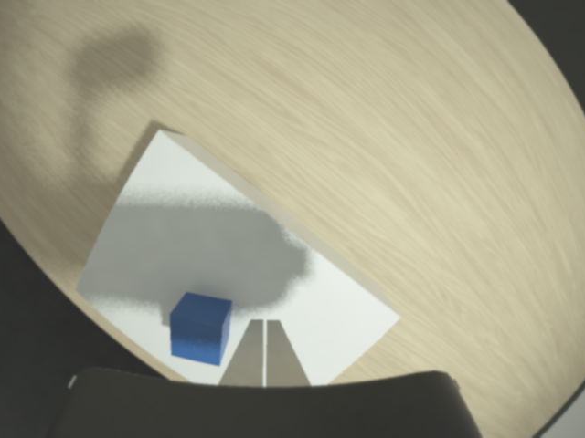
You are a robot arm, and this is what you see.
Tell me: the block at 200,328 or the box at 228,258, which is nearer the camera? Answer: the block
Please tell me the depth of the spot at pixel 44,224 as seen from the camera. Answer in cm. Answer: 23.4 cm
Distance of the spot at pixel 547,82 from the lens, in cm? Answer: 21.5 cm
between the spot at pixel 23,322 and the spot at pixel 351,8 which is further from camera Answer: the spot at pixel 23,322
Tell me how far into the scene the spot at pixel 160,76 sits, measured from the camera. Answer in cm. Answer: 21.1 cm
